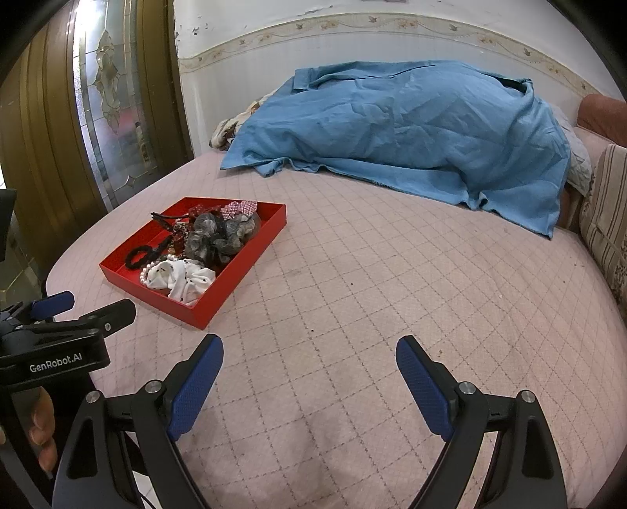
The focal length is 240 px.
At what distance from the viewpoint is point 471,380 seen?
0.576 feet

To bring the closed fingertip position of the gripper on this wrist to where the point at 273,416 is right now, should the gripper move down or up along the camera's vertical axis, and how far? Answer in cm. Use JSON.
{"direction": "down", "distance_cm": 8.3}

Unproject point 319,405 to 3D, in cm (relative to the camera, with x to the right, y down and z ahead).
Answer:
(0.8, 11.2, 17.5)

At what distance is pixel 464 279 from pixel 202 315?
0.33 metres

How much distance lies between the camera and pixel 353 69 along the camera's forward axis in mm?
634

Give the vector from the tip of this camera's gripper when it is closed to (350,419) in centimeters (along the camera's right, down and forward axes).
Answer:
(3.2, 8.4, 3.5)

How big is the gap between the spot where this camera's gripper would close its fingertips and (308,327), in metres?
0.11

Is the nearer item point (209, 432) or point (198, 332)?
point (209, 432)

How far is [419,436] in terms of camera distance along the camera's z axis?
0.14 metres

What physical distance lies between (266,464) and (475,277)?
0.33 meters

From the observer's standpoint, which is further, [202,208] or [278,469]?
[202,208]

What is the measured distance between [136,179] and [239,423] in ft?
3.98

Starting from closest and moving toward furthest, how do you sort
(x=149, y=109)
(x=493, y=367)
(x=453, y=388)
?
(x=453, y=388), (x=493, y=367), (x=149, y=109)

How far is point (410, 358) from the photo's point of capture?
0.304ft

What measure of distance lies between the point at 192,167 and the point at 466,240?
848 millimetres

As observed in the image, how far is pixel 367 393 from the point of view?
0.18 meters

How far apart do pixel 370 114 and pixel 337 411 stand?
598 millimetres

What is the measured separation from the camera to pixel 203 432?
0.15 m

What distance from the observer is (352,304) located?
10.32 inches

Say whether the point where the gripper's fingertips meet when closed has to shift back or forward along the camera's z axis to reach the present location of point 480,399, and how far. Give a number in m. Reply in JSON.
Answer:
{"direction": "back", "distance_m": 0.072}

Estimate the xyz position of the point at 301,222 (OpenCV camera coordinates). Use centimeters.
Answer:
(-1.4, -7.9, 40.0)

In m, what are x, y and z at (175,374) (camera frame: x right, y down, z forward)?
(-0.049, 0.039, 0.073)

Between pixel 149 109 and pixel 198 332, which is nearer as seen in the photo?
pixel 198 332

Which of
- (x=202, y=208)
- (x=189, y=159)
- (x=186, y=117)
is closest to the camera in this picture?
(x=202, y=208)

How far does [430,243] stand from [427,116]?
0.33 metres

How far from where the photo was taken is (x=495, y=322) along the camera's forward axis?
22.1cm

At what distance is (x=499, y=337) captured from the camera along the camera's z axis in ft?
0.67
